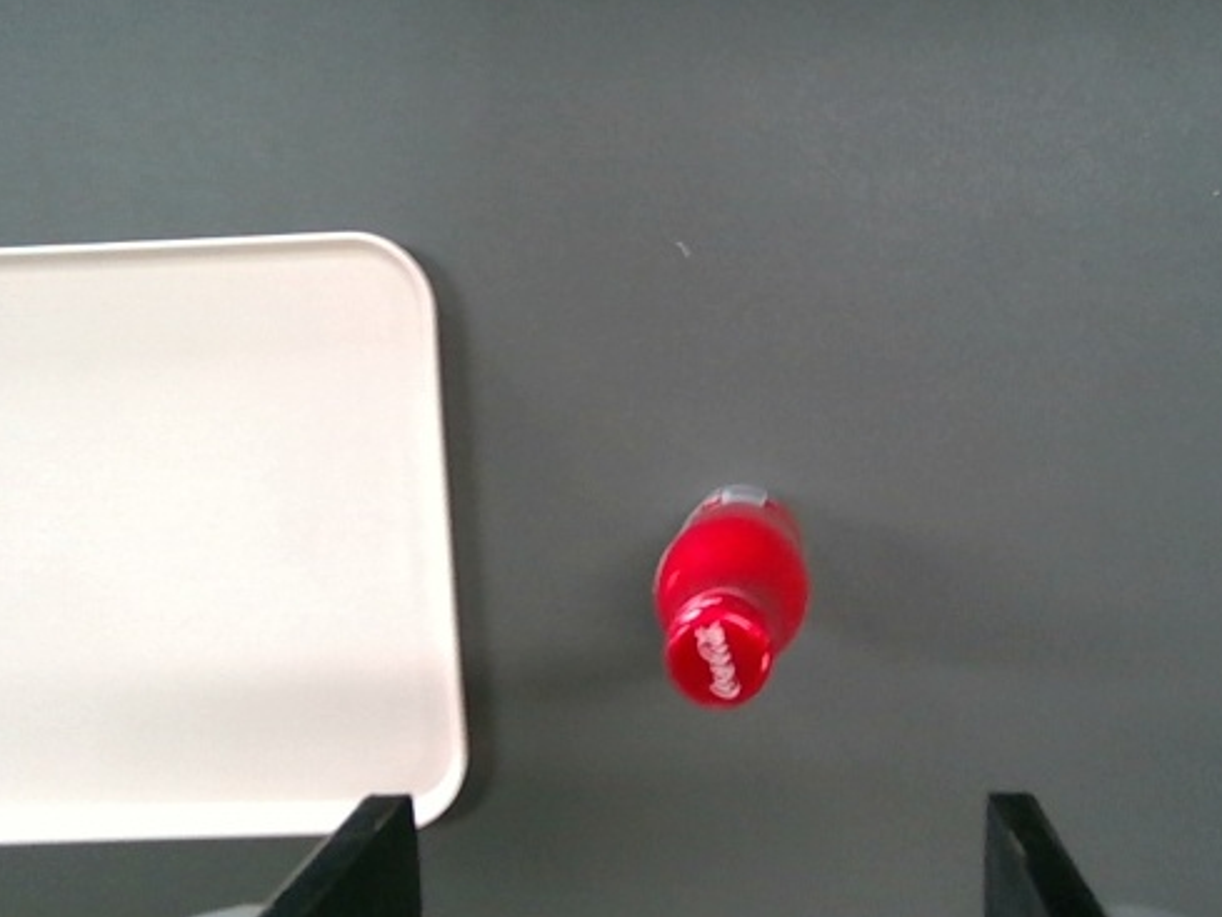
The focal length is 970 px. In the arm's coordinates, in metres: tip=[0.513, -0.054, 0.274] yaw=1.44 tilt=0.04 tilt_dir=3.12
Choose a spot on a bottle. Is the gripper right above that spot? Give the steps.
Bottle: pixel (730, 585)
Where the gripper would land: (717, 656)
Gap right in the image ~ 0.003 m
Gap up in the image ~ 0.014 m
Image right, in the arm's axes = (cos(yaw), sin(yaw)) = (cos(1.44), sin(1.44)) = (0.130, 0.991)
Image up, in the arm's axes = (-sin(yaw), cos(yaw)) = (-0.991, 0.130)
Move = gap right * image right + gap up * image up = 0.003 * (0.130, 0.991) + 0.014 * (-0.991, 0.130) = (-0.013, 0.005) m
Goal = tip + move = (0.513, -0.054) + (-0.013, 0.005) = (0.500, -0.049) m
Distance to move = sqrt((-0.013)**2 + 0.005**2) = 0.014 m
Lined up (within 0.02 m)? 0.014 < 0.02, so yes
